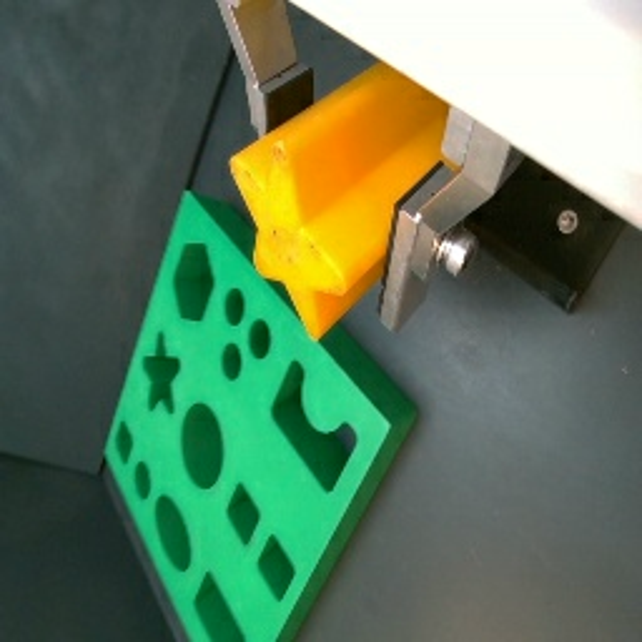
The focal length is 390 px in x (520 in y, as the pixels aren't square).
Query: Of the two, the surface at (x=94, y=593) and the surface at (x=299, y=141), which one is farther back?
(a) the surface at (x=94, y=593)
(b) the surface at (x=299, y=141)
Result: a
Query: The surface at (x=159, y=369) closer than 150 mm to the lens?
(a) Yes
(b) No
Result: b
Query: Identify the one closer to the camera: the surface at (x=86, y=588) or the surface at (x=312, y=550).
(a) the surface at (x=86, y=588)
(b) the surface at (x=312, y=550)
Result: b
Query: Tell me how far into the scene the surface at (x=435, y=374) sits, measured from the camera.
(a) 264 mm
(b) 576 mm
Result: a
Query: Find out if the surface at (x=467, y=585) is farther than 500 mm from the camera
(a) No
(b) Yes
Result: a
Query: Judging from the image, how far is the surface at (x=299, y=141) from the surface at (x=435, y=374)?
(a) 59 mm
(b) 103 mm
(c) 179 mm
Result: c
